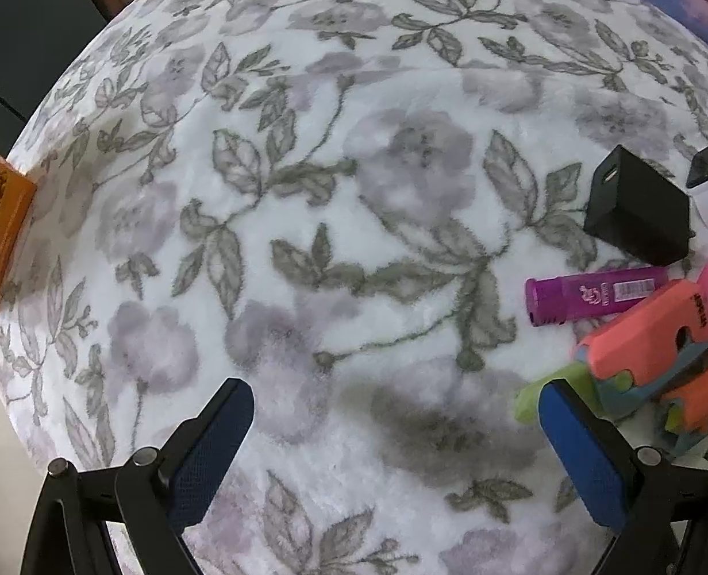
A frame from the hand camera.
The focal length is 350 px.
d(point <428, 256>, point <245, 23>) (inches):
10
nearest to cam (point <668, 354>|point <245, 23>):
point <668, 354>
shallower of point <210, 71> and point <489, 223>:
point <489, 223>
